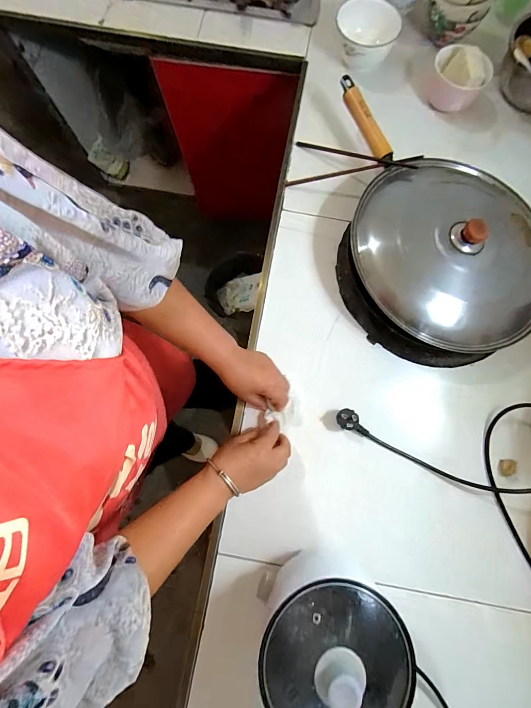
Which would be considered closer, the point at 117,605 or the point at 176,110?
the point at 117,605

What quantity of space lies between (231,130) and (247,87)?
5.55 inches

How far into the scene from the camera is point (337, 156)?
2.032 feet

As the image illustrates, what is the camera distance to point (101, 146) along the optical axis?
1.315m

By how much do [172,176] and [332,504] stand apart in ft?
4.556

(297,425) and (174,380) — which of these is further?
(174,380)

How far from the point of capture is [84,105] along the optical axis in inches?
48.00

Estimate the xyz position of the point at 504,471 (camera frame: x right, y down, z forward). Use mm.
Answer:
(379, 186, 519)

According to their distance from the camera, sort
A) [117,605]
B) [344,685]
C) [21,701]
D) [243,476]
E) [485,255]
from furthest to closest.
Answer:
[485,255], [243,476], [344,685], [117,605], [21,701]

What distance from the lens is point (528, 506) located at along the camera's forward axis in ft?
1.714

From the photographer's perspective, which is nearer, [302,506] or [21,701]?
[21,701]

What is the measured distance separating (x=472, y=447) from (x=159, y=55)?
108.3 cm

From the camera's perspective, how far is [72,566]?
28.4 centimetres

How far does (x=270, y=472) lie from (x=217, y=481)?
0.086 m

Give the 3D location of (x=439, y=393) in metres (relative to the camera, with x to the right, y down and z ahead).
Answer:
(0.305, 0.068, 0.572)

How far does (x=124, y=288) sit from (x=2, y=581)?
24.4 centimetres

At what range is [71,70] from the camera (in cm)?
115.1

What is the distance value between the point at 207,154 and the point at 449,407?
3.223 feet

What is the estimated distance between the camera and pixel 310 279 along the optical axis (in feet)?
1.955

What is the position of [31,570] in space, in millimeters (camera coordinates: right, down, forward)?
(-147, 136, 217)

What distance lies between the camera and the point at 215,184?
110.3cm

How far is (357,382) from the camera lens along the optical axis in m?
0.594

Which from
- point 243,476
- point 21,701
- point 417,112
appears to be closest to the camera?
point 21,701
